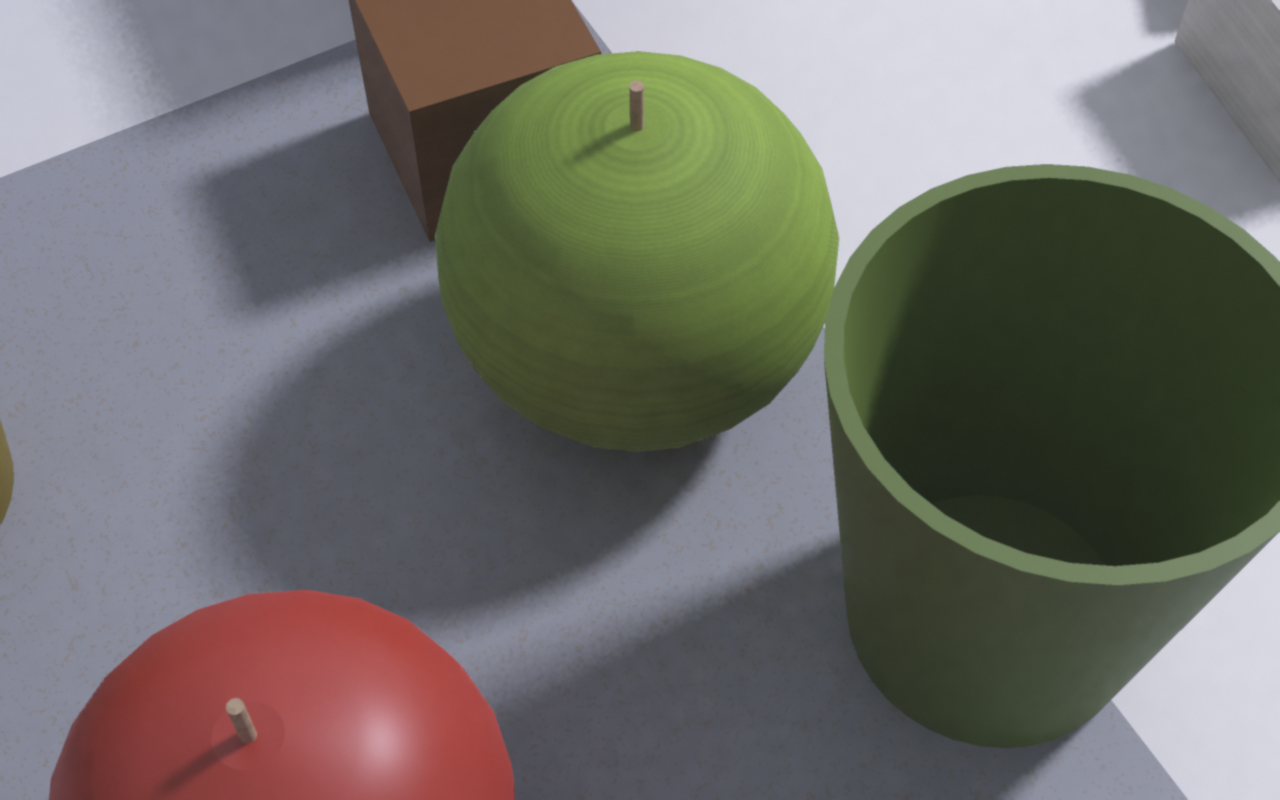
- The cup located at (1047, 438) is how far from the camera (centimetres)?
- 34.1 cm
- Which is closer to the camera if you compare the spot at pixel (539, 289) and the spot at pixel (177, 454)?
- the spot at pixel (539, 289)
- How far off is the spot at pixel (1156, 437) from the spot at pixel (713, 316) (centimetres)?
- 8.3 cm
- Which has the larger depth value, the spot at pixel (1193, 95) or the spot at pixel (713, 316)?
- the spot at pixel (1193, 95)
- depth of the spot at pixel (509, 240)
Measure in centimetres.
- 31.9 cm
